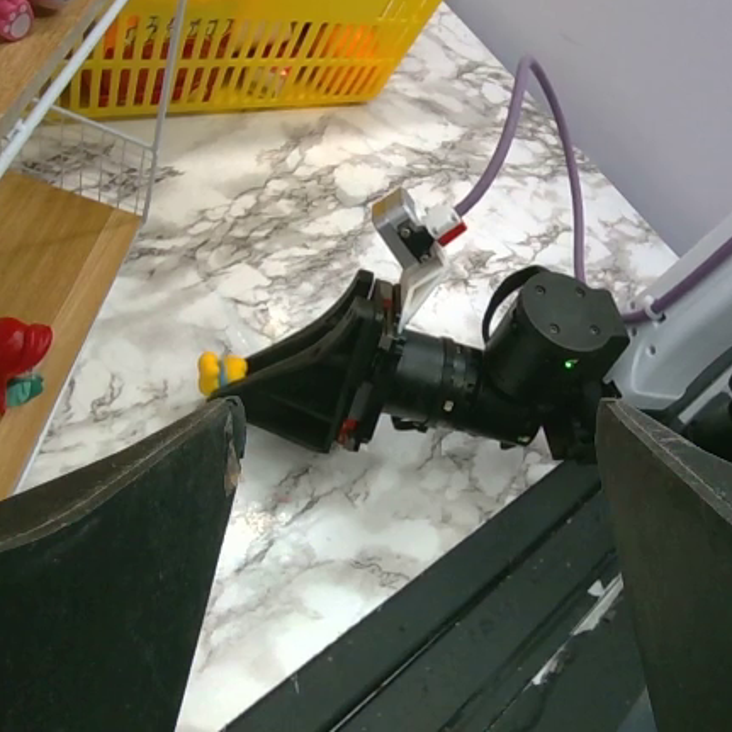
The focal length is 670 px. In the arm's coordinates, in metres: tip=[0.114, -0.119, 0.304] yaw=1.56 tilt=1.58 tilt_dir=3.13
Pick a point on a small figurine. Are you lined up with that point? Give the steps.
Small figurine: at (9, 350)
Where the gripper would land if lowered vertically: (191, 688)
Error right in the picture ≈ -0.137 m
Error up in the picture ≈ 0.137 m
Picture right, in the arm's axes = (cos(yaw), sin(yaw)) = (cos(1.56), sin(1.56)) = (0.011, 1.000)
Picture up, in the arm's axes = (-sin(yaw), cos(yaw)) = (-1.000, 0.011)
Move = error right × picture right + error up × picture up = -0.137 × (0.011, 1.000) + 0.137 × (-1.000, 0.011) = (-0.139, -0.135) m
Goal = tip + move = (0.114, -0.119) + (-0.139, -0.135) = (-0.025, -0.254) m
Length of the move = √((-0.139)² + (-0.135)²) = 0.194 m
Lined up (within 0.02 m)? 0.194 ≥ 0.02, so no
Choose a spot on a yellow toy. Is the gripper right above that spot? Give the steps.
Yellow toy: at (225, 371)
Where the gripper would land if lowered vertically: (191, 688)
Error right in the picture ≈ -0.027 m (measured in the arm's xy plane; from this camera angle, the point appears right of the landing spot)
Error up in the picture ≈ 0.172 m
Picture right, in the arm's axes = (cos(yaw), sin(yaw)) = (cos(1.56), sin(1.56)) = (0.011, 1.000)
Picture up, in the arm's axes = (-sin(yaw), cos(yaw)) = (-1.000, 0.011)
Move = error right × picture right + error up × picture up = -0.027 × (0.011, 1.000) + 0.172 × (-1.000, 0.011) = (-0.172, -0.025) m
Goal = tip + move = (0.114, -0.119) + (-0.172, -0.025) = (-0.058, -0.144) m
Length of the move = √((-0.172)² + (-0.025)²) = 0.174 m
Lined up (within 0.02 m)? 0.174 ≥ 0.02, so no
